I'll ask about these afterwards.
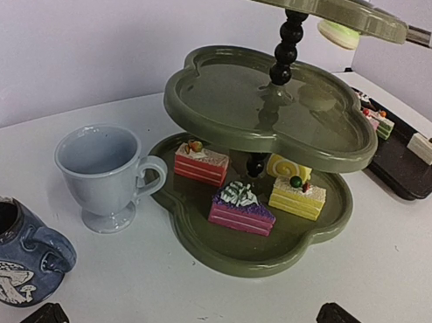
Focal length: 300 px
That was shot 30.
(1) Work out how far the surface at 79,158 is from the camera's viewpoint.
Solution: about 289 mm
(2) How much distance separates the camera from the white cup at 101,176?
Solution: about 245 mm
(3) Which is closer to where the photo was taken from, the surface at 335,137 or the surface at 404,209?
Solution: the surface at 335,137
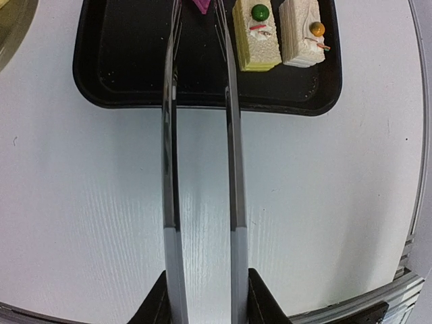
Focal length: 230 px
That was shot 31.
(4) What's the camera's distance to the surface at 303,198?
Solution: about 224 mm
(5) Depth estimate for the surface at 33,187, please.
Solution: about 186 mm
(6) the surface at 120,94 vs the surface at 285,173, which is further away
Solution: the surface at 285,173
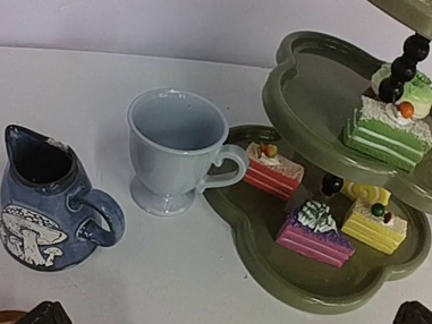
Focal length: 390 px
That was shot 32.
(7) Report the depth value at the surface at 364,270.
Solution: about 360 mm
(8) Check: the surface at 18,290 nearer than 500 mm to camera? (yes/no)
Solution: yes
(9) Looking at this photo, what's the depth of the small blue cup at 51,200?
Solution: about 258 mm
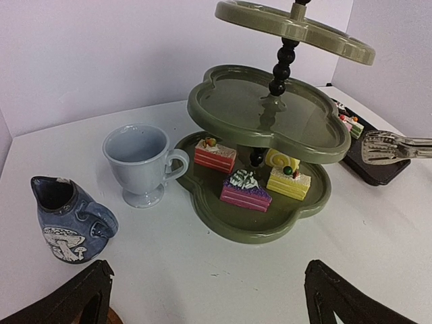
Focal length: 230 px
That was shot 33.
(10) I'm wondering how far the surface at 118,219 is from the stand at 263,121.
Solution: about 232 mm
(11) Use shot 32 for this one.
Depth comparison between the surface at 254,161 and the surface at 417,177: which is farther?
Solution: the surface at 254,161
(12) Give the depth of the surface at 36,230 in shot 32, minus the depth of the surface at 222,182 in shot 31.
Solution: 56 mm
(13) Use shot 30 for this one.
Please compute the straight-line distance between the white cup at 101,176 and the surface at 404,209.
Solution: about 423 mm
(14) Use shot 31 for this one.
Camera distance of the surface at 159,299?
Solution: about 71 mm
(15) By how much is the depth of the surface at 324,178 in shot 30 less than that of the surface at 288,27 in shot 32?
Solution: 186 mm
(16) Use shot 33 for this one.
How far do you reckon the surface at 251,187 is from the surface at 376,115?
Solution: about 683 mm
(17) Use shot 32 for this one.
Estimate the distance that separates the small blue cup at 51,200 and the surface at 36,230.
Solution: about 31 mm
